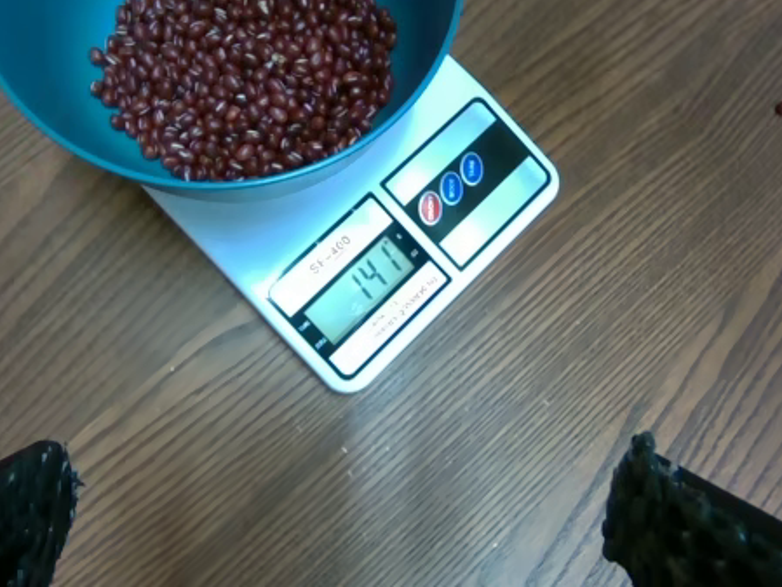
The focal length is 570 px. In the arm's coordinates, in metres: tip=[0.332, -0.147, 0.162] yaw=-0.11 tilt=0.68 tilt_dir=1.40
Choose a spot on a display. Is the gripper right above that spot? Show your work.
Display: at (380, 270)
Where the gripper would land: (328, 429)
Offset right in the image: about 0.022 m
Offset up in the image: about 0.071 m
Image right, in the arm's axes = (cos(yaw), sin(yaw)) = (cos(-0.11), sin(-0.11)) = (0.994, -0.110)
Image up, in the arm's axes = (-sin(yaw), cos(yaw)) = (0.110, 0.994)
Move = offset right * image right + offset up * image up = 0.022 * (0.994, -0.110) + 0.071 * (0.110, 0.994) = (0.030, 0.068) m
Target = tip + move = (0.332, -0.147) + (0.030, 0.068) = (0.362, -0.079) m
Length of the move = sqrt(0.030^2 + 0.068^2) = 0.074 m
Lined up (within 0.02 m)? 0.074 >= 0.02, so no
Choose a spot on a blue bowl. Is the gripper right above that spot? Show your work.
Blue bowl: at (40, 2)
Where the gripper would land: (328, 429)
Offset right in the image: about -0.114 m
Offset up in the image: about 0.159 m
Image right, in the arm's axes = (cos(yaw), sin(yaw)) = (cos(-0.11), sin(-0.11)) = (0.994, -0.110)
Image up, in the arm's axes = (-sin(yaw), cos(yaw)) = (0.110, 0.994)
Move = offset right * image right + offset up * image up = -0.114 * (0.994, -0.110) + 0.159 * (0.110, 0.994) = (-0.096, 0.171) m
Target = tip + move = (0.332, -0.147) + (-0.096, 0.171) = (0.236, 0.024) m
Length of the move = sqrt((-0.096)^2 + 0.171^2) = 0.196 m
Lined up (within 0.02 m)? 0.196 >= 0.02, so no
